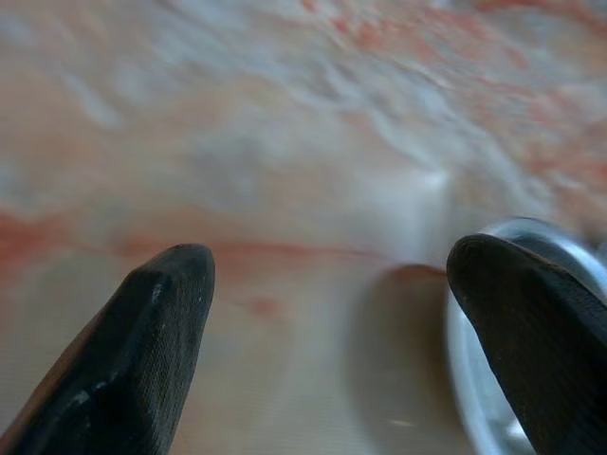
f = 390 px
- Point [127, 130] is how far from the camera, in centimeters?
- ~17.1 centimeters
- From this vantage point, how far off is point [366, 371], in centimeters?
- ~16.3 centimeters
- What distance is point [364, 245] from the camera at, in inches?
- ~7.5 inches
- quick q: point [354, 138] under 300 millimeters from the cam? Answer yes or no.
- yes
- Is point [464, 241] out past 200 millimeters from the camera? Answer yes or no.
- no
